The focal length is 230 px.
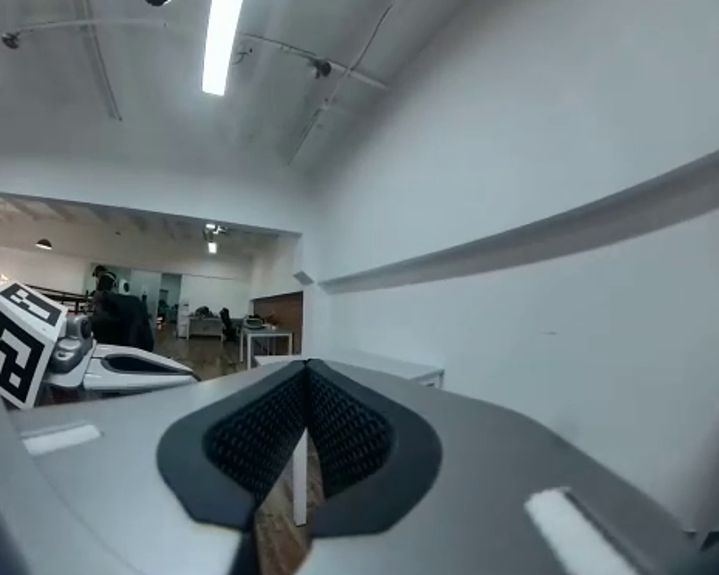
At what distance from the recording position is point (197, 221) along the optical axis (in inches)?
90.20

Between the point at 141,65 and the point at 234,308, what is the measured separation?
4.775m

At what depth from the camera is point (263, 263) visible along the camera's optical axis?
4.987 meters

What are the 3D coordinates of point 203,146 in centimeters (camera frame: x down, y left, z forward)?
(-177.1, 194.2, 218.0)

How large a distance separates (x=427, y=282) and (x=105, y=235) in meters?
6.402

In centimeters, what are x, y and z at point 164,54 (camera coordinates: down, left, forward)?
(-209.8, 169.5, 99.4)

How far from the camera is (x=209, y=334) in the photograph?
189.30 inches

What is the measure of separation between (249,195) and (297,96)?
1316 millimetres

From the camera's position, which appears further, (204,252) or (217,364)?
(204,252)

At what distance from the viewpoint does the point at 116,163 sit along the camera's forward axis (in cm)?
156.9

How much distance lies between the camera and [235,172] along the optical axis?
2419mm

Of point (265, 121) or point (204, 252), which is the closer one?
point (265, 121)

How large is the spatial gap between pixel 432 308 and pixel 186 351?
16.366 feet

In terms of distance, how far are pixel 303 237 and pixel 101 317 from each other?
2.324 m

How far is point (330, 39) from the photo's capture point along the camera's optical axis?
50.24 inches

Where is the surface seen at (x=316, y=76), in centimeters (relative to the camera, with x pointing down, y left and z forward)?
(-157.7, 25.9, 130.6)

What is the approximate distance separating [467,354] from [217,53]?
8.455 feet

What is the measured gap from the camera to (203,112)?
5.961 feet

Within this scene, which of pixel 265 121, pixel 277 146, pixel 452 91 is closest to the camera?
pixel 452 91

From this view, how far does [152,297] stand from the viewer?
4015 millimetres

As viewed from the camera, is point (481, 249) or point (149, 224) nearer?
point (481, 249)

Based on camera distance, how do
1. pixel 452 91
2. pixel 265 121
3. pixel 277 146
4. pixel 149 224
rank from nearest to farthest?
pixel 452 91
pixel 265 121
pixel 277 146
pixel 149 224

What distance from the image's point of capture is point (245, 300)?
5010 millimetres
